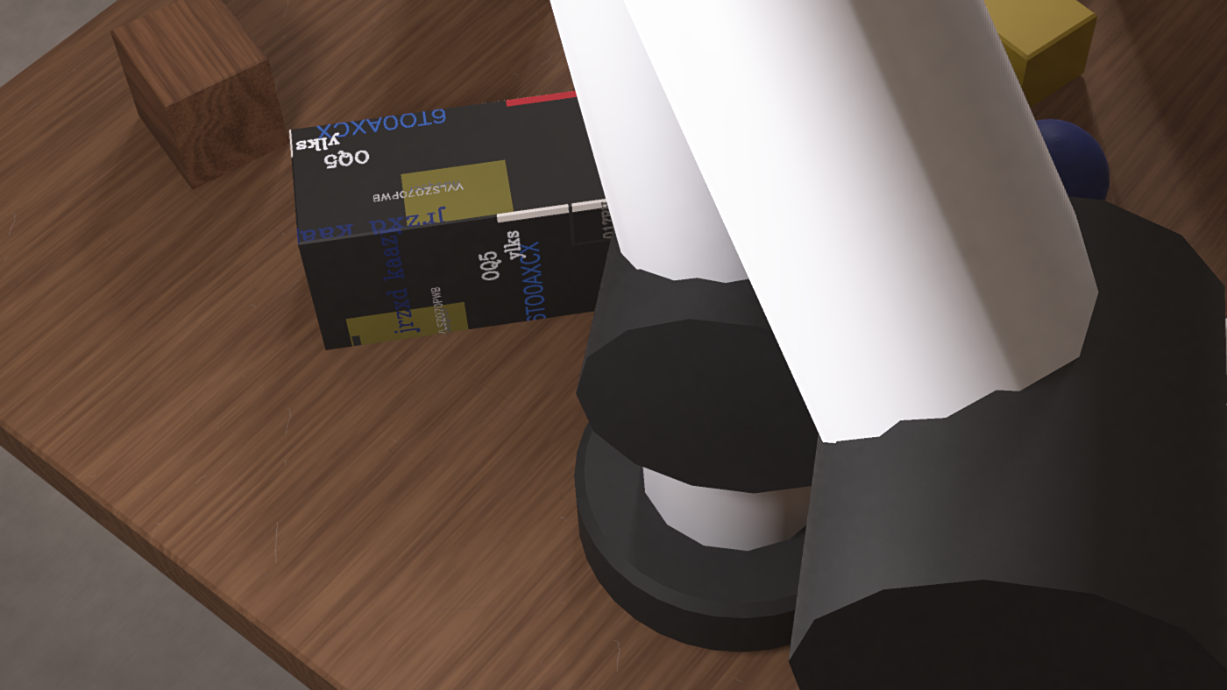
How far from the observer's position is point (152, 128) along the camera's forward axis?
0.870 meters

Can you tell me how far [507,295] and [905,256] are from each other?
408 millimetres

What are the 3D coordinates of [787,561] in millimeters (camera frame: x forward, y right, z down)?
(694, 65, 81)

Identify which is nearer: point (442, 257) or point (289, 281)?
point (442, 257)

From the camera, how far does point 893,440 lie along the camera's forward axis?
40.6 cm

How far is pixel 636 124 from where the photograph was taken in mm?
521

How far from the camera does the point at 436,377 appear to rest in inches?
31.17

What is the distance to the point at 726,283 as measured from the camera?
0.569 metres

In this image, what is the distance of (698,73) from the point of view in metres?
0.408

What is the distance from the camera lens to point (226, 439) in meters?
0.776

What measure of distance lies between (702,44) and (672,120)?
114 mm

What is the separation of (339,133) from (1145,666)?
0.475 meters

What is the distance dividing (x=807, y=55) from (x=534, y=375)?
412 millimetres

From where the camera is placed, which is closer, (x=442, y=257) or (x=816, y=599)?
(x=816, y=599)

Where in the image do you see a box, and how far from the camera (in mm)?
(450, 219), 748 mm

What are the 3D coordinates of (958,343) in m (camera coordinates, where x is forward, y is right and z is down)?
(0.399, 0.074, 0.000)

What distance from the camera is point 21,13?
79.38 inches

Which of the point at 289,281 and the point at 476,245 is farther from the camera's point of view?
the point at 289,281
